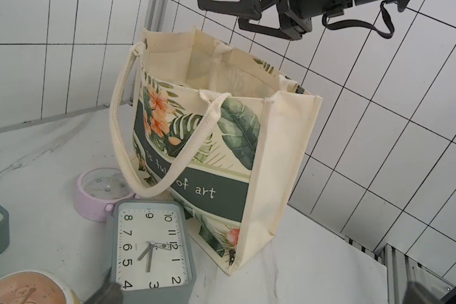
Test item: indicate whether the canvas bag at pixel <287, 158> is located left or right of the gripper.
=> right
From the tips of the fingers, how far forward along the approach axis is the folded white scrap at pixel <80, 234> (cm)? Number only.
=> not visible
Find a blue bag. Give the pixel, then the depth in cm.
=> blue bag not found
